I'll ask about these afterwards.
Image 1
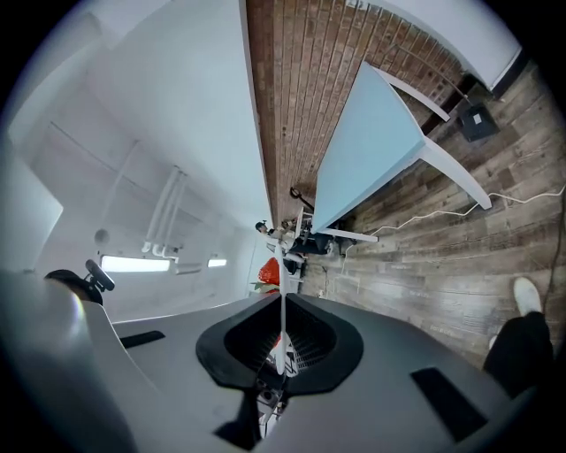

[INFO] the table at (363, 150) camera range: 1.6 ft
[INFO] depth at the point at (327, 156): 3.7 ft
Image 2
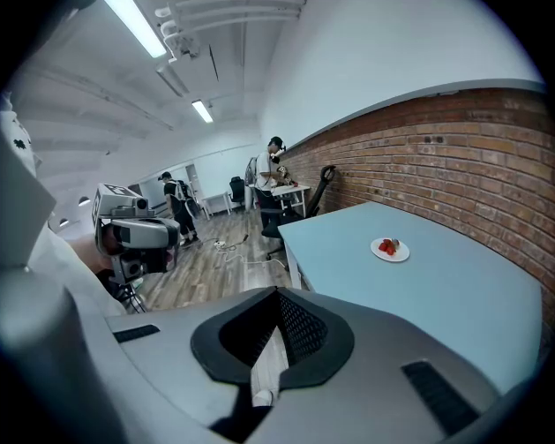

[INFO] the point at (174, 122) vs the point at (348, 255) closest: the point at (348, 255)
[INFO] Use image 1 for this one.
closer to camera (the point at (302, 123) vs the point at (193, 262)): the point at (302, 123)
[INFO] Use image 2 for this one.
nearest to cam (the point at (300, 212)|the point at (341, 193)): the point at (341, 193)
